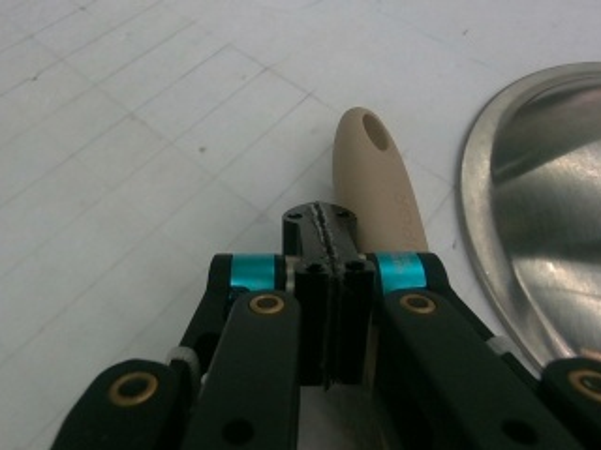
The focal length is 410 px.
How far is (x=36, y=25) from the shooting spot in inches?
5.93

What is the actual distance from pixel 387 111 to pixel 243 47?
60 mm

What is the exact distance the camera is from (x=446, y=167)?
135 mm

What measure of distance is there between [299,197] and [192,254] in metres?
0.036

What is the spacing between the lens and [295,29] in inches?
6.38

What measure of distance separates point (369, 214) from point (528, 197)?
64 mm

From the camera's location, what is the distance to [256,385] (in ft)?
0.165

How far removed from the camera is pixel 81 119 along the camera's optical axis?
0.429ft

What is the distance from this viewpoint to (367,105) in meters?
0.145

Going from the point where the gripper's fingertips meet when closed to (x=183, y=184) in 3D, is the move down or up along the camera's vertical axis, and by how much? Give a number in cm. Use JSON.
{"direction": "up", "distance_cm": 1.9}

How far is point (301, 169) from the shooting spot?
12.9 centimetres

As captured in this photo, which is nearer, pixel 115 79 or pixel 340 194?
pixel 340 194

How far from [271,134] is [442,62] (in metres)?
0.076

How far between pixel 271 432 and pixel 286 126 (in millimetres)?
108

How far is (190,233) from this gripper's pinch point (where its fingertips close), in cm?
3.3

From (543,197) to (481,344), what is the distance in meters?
0.087

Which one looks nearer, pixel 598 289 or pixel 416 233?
pixel 416 233

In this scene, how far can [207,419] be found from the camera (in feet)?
0.150

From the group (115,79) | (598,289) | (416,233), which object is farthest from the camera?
(115,79)

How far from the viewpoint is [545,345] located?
4.21 inches

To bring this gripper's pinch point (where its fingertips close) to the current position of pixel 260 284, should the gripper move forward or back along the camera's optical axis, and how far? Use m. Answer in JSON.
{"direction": "back", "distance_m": 0.036}

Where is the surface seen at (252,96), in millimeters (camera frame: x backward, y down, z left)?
(-142, -45, 17)

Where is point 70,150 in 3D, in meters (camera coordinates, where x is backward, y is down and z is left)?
(-0.124, -0.024, 0.073)

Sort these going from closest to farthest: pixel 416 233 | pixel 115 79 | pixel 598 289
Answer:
pixel 416 233, pixel 598 289, pixel 115 79

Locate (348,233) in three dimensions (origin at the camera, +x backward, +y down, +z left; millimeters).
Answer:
(-85, 2, -10)

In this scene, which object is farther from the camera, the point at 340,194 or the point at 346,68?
the point at 346,68

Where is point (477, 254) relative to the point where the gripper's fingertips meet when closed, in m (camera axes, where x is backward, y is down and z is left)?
(-0.006, 0.002, -0.049)
